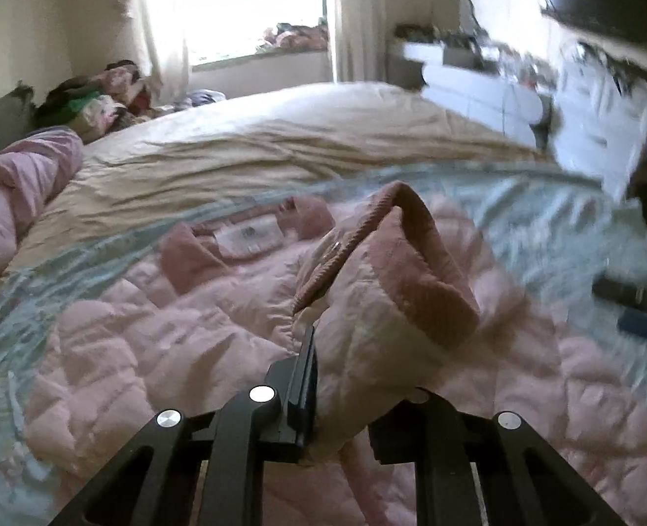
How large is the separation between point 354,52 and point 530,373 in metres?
2.779

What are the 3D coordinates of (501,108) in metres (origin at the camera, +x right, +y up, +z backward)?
(0.980, 0.867, -1.317)

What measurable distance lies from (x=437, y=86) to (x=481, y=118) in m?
0.531

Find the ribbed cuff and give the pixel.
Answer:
(416, 266)

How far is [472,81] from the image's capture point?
4.847ft

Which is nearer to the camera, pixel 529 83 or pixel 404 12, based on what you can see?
pixel 529 83

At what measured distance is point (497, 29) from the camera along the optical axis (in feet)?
4.665

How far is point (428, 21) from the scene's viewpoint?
2.101 meters

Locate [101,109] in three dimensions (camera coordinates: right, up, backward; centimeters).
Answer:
(-137.1, 93.1, -131.1)

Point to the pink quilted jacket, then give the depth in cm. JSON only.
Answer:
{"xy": [180, 324], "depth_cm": 26.4}

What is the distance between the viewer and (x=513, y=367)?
220 millimetres

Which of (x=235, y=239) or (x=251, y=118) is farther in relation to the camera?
(x=251, y=118)

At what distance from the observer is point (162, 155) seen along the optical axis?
814 millimetres

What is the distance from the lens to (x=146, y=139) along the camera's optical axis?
40.86 inches

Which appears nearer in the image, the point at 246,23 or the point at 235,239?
the point at 235,239

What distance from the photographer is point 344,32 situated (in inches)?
80.92

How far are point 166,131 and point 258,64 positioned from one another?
1.653 metres

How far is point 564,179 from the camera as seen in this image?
0.525m

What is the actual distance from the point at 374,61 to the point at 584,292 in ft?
9.019

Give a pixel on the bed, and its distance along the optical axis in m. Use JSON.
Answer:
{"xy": [288, 137], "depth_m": 0.760}
